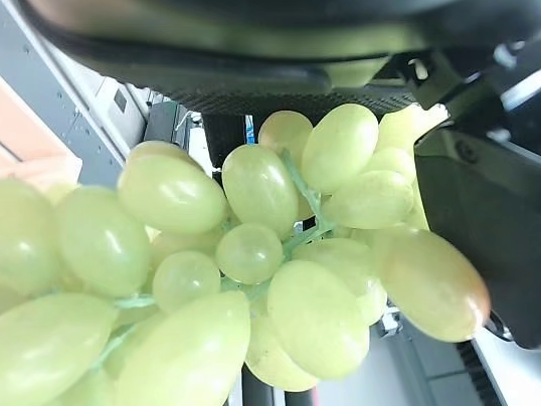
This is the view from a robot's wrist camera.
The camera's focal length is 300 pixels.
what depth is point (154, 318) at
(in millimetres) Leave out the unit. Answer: 93
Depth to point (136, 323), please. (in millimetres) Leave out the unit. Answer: 93
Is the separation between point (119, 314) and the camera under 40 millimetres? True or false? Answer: false
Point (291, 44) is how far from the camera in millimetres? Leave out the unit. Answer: 51
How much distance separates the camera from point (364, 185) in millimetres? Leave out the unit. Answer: 92
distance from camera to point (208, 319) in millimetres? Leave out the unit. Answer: 81
